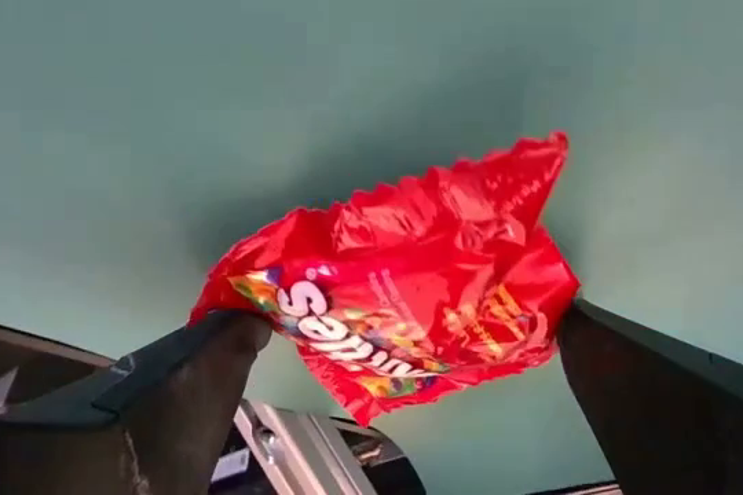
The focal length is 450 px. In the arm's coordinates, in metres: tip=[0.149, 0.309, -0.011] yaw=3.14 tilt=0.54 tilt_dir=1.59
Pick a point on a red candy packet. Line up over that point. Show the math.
Red candy packet: pixel (401, 323)
Spot straight below the gripper: (415, 323)
Offset right in the picture: about -0.005 m
Offset up in the picture: about 0.019 m
Picture right, in the arm's axes = (cos(yaw), sin(yaw)) = (cos(3.14), sin(3.14)) = (-1.000, 0.002)
Picture up, in the arm's axes = (-sin(yaw), cos(yaw)) = (-0.002, -1.000)
Move = offset right * picture right + offset up * picture up = -0.005 * (-1.000, 0.002) + 0.019 * (-0.002, -1.000) = (0.005, -0.019) m
Goal = tip + move = (0.149, 0.309) + (0.005, -0.019) = (0.154, 0.290) m
Distance to move = sqrt(0.005^2 + (-0.019)^2) = 0.01965 m
Lined up before moving (within 0.02 m)? 0.01965 < 0.02, so yes
